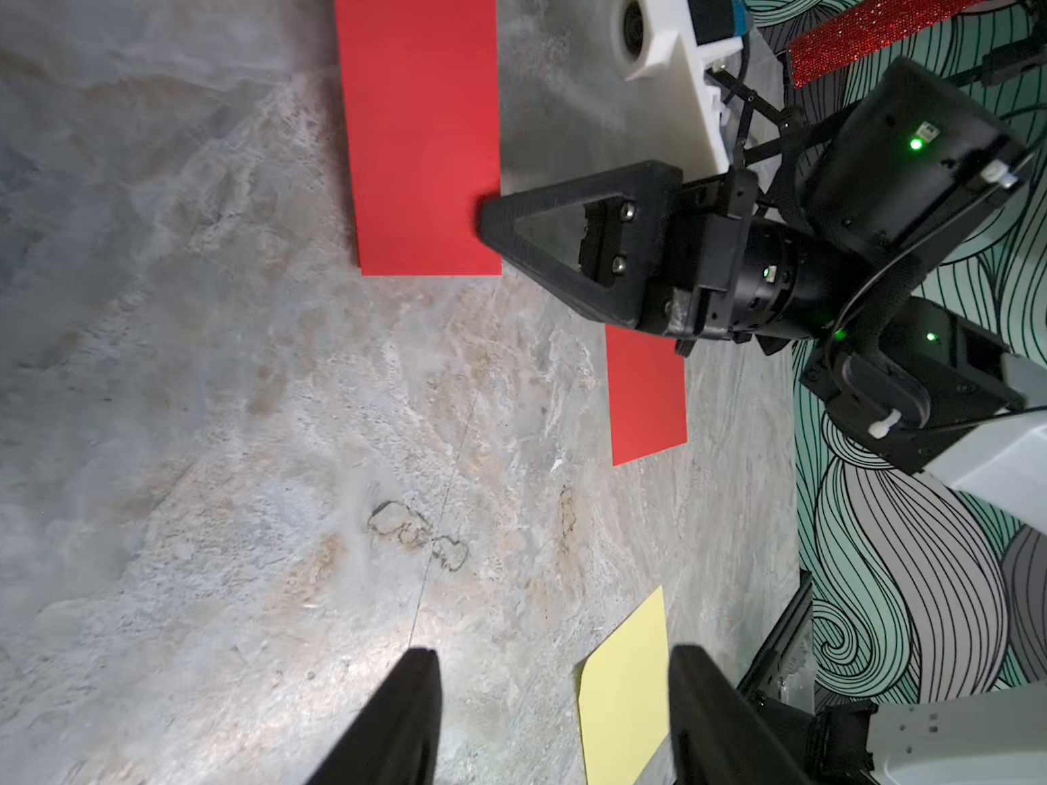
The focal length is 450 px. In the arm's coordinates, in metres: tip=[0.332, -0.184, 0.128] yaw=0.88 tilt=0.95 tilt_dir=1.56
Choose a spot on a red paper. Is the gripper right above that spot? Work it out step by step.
Red paper: pixel (421, 63)
Going straight down, the gripper lands at: (321, 563)
Offset right in the picture ~ 0.012 m
Offset up in the picture ~ 0.176 m
Picture right, in the arm's axes = (cos(yaw), sin(yaw)) = (cos(0.88), sin(0.88)) = (0.637, 0.771)
Picture up, in the arm's axes = (-sin(yaw), cos(yaw)) = (-0.771, 0.637)
Move = offset right * picture right + offset up * picture up = 0.012 * (0.637, 0.771) + 0.176 * (-0.771, 0.637) = (-0.128, 0.121) m
Target = tip + move = (0.332, -0.184) + (-0.128, 0.121) = (0.204, -0.063) m
Distance to move = sqrt((-0.128)**2 + 0.121**2) = 0.176 m
Lined up (within 0.02 m)? 0.176 >= 0.02, so no
